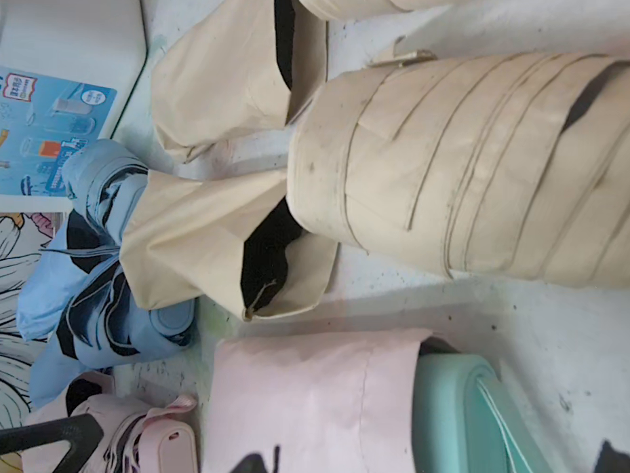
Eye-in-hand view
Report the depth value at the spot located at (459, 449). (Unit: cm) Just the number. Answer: 14.0
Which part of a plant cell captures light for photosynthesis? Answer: The chloroplast captures light for photosynthesis.
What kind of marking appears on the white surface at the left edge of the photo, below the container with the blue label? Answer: It bears a drawing made largely of black curved outlines.
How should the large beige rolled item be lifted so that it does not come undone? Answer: Grip it gently but firmly around the middle.
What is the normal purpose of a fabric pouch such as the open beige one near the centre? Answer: It is normally used for storing or carrying small items.
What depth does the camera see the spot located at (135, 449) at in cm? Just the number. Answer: 35.0
